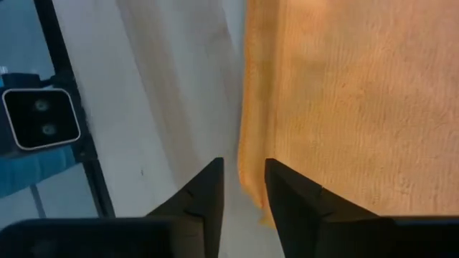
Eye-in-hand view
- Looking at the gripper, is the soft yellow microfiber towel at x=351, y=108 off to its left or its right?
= right
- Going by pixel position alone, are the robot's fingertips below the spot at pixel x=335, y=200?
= no
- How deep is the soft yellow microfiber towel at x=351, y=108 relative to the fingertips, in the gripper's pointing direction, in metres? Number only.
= 0.027
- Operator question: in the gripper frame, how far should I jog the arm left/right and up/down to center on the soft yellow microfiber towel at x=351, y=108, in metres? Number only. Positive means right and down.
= [0.057, -0.021]
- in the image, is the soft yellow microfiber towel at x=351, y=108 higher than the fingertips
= yes
